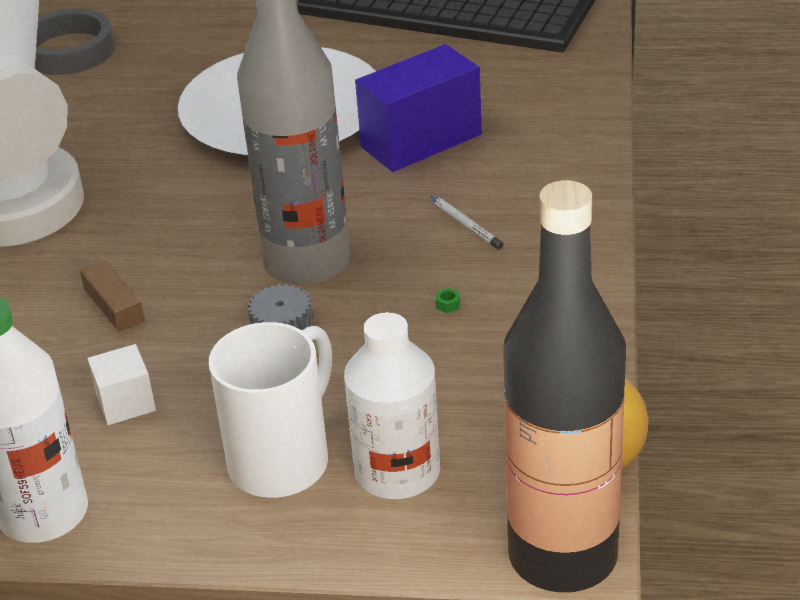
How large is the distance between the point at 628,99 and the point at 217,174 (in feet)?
1.328

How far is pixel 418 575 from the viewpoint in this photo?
43.48 inches

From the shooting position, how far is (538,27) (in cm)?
164.7

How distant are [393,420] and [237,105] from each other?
570mm

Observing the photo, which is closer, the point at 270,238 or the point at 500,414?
the point at 500,414

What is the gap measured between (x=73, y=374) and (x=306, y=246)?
0.217 metres

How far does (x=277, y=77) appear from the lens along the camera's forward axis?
4.082 ft

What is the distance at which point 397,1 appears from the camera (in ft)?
5.604

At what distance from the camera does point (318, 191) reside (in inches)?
51.61

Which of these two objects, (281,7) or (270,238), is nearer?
(281,7)

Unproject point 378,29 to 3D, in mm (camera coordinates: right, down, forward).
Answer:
(-23, -286, 1697)

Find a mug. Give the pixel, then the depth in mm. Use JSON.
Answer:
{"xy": [275, 419], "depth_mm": 1123}

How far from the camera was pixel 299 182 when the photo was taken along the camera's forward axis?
1.299 m

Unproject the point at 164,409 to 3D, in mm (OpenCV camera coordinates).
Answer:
(-183, 85, 1252)

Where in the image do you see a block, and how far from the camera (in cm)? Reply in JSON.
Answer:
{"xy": [419, 107], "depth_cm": 146.5}

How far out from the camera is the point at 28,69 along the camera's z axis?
136.7cm

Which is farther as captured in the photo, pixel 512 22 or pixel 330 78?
pixel 512 22

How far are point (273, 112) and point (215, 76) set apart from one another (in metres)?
0.374

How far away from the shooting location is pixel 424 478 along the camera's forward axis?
1.160 m
